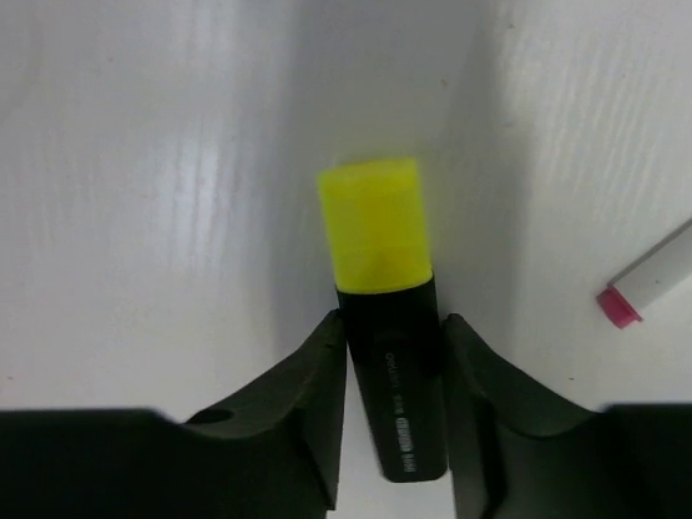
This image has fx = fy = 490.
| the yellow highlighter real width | 1.0 in. |
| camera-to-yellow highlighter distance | 4.7 in. |
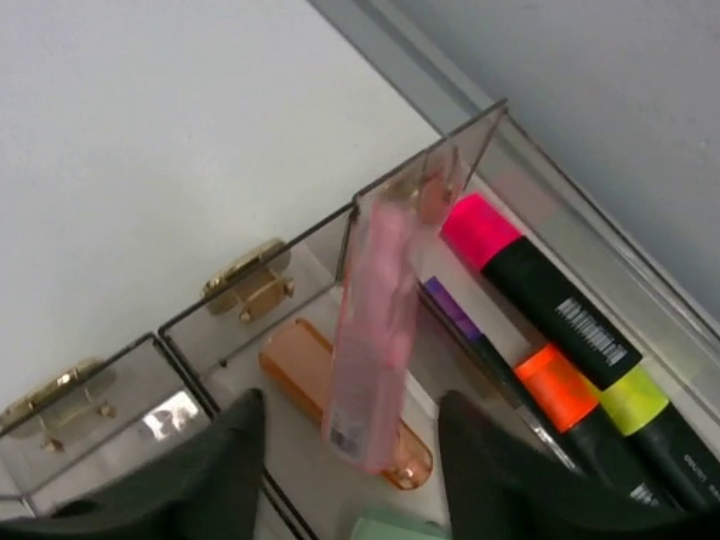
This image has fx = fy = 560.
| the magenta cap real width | 1.1 in. |
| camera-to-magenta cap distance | 9.9 in. |
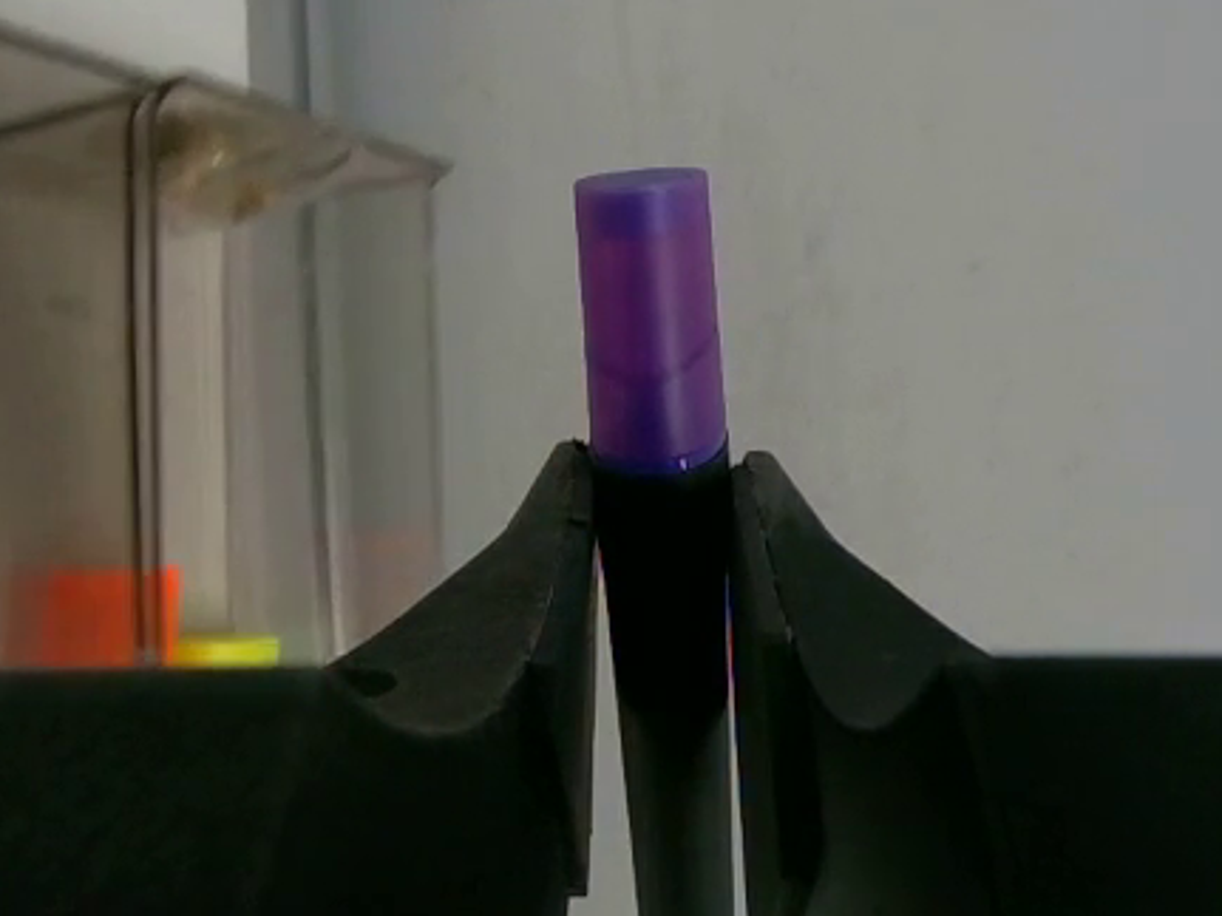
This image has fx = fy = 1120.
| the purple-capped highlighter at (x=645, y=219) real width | 0.6 in. |
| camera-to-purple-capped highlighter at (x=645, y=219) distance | 4.6 in. |
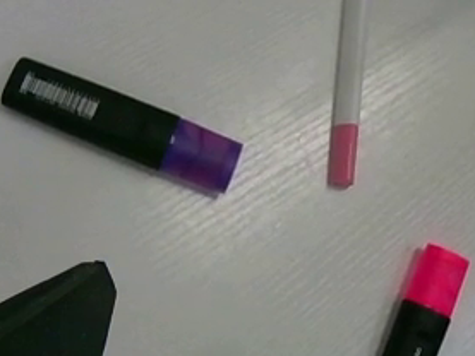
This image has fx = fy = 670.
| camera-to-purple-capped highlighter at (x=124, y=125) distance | 11.7 in. |
